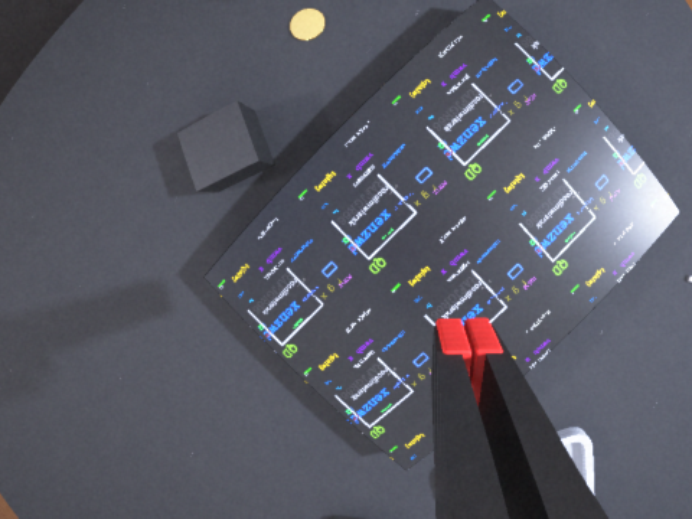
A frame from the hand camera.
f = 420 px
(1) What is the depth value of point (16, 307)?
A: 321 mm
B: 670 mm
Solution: A
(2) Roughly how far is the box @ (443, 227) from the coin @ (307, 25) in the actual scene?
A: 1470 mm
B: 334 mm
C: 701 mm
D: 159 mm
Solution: D
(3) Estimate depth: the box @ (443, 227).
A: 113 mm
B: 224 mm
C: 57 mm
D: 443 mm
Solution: B
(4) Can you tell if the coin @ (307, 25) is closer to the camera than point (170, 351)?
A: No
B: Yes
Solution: B
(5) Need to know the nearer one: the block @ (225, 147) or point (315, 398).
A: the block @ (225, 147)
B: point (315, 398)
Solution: A
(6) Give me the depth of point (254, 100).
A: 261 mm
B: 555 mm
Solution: A
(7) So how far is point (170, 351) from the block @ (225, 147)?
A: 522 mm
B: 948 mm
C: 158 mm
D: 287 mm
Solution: C
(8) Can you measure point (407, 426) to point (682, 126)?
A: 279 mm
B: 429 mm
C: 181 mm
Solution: A
